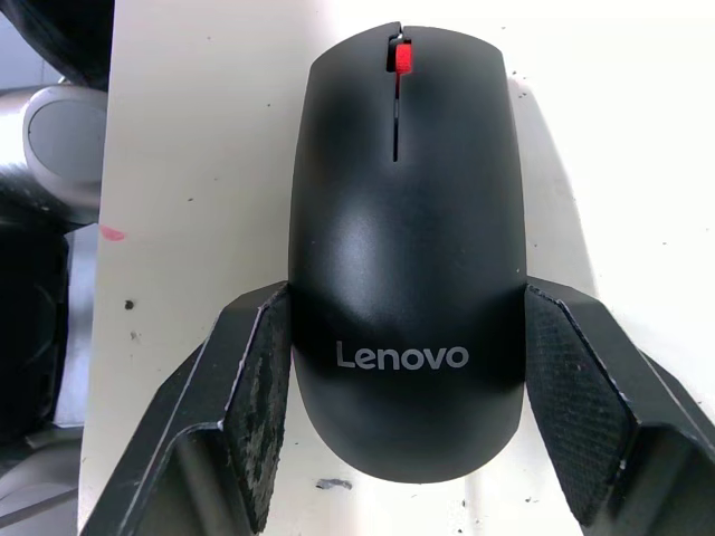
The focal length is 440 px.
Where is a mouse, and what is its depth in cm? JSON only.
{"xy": [408, 250], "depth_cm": 8.6}
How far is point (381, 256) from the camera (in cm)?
8.7
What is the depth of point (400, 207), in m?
0.089
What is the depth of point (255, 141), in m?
0.136
